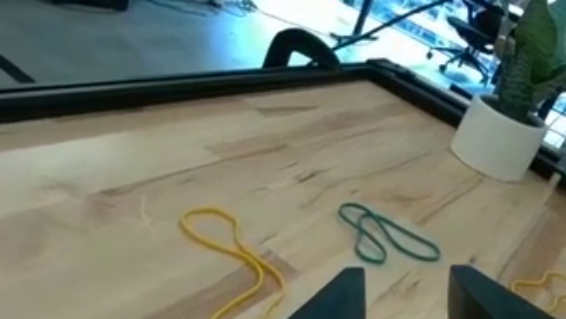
Is the white pot more than 20 cm wide, edge to edge? Write 1 for yes and 0 for no.
0
Let me know the depth of the white pot. Report lengths in cm.
Around 64.4 cm
